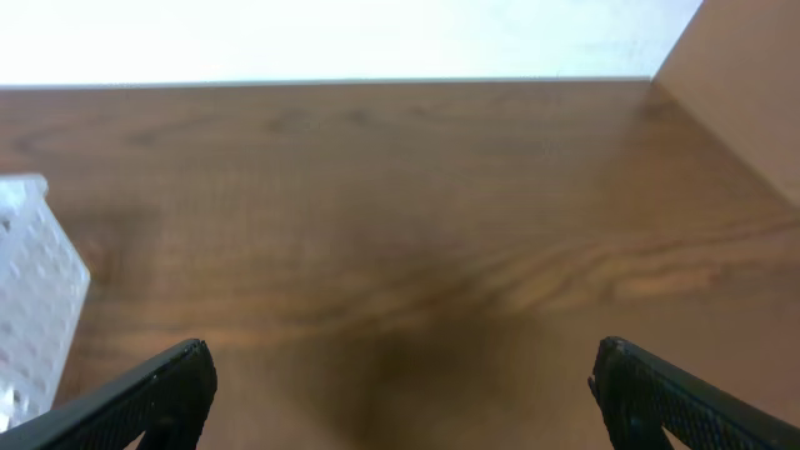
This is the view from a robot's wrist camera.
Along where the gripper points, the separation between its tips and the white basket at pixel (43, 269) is 14.1 centimeters.
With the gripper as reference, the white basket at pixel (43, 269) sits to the left.
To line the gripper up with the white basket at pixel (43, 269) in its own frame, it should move 22.0 centimeters left and 5.8 centimeters down.
